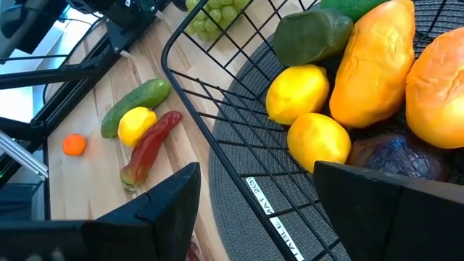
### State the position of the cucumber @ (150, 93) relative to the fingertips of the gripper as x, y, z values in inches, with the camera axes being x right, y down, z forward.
(-5.5, -3.0, 9.7)

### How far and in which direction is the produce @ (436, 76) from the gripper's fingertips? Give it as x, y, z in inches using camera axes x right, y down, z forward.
(4.6, -2.1, 1.5)

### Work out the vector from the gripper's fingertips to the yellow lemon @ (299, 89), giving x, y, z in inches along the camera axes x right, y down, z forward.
(1.9, -2.3, 4.3)

